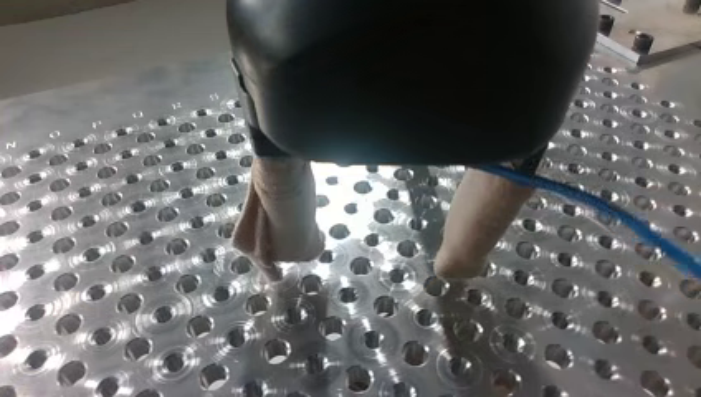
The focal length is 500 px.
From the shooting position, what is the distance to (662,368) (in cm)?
15.5

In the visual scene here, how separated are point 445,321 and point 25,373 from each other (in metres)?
0.135

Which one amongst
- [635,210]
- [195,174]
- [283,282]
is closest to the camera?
[283,282]

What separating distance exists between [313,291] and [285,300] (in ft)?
0.034

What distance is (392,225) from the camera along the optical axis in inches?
7.94

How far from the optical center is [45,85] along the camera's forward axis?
290mm

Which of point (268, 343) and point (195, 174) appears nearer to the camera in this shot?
point (268, 343)

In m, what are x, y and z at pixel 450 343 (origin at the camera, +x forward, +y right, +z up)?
(0.162, 0.030, -0.042)

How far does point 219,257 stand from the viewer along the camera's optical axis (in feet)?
0.628

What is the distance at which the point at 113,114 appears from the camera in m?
0.263

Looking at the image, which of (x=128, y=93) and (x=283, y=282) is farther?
(x=128, y=93)

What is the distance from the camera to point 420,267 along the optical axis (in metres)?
0.186

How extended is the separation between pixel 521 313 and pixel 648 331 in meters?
0.040

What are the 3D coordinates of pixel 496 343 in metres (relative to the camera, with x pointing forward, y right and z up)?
(0.162, 0.045, -0.042)

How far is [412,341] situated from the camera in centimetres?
16.3

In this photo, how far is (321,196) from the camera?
216mm

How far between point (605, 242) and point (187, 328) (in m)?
0.156

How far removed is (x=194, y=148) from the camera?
244 millimetres

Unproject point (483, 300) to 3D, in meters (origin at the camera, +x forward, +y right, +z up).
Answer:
(0.175, 0.044, -0.030)

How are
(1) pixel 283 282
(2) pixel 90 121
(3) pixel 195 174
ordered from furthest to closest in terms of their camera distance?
1. (2) pixel 90 121
2. (3) pixel 195 174
3. (1) pixel 283 282

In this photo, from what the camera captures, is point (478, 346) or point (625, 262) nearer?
point (478, 346)

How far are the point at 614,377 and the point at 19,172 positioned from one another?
0.255m

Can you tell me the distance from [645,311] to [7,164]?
0.274m
